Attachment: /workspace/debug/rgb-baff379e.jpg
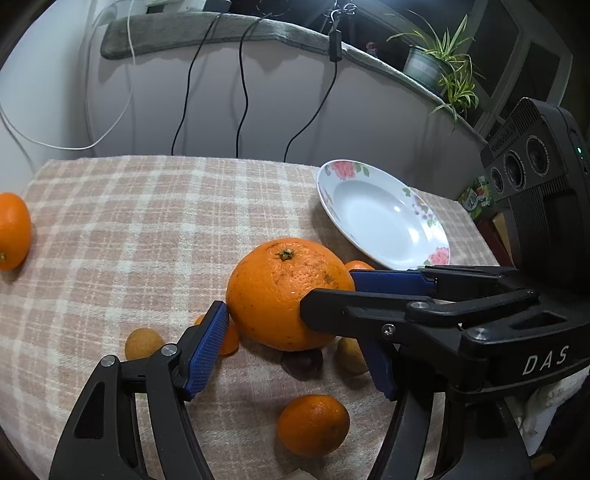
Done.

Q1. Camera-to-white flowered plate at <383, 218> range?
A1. 10.2 inches

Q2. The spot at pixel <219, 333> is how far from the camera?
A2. 3.8 inches

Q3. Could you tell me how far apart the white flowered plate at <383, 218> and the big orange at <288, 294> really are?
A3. 8.0 inches

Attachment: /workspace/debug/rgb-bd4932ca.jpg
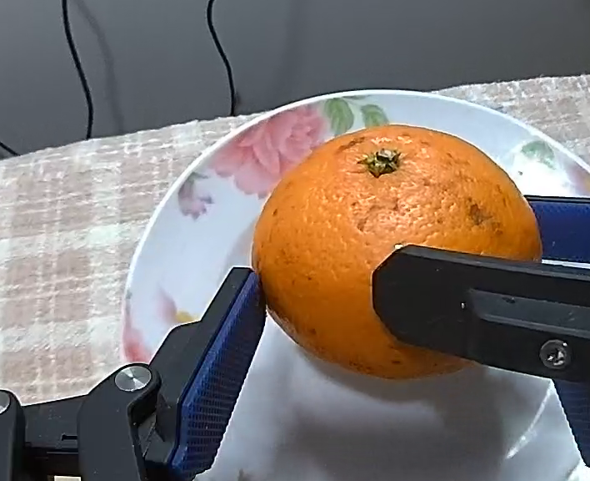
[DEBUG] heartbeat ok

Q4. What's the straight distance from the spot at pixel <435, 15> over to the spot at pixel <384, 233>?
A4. 14.7 inches

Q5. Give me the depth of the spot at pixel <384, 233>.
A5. 4.0 inches

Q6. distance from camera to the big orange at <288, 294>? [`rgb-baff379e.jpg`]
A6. 3.9 inches

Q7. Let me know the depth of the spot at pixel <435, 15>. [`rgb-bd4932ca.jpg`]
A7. 15.9 inches

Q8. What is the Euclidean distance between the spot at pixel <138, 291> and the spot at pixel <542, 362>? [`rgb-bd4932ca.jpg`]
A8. 4.4 inches

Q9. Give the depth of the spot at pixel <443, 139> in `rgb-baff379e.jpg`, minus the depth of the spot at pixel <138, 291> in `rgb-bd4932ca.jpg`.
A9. 13.8 inches

